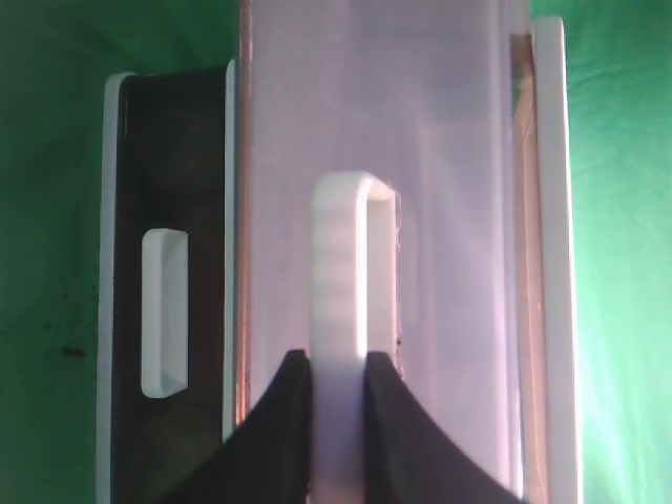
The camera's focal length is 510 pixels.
<question>How long is the white handle seen at (164, 246) at its longest point?</question>
<answer>0.097 metres</answer>
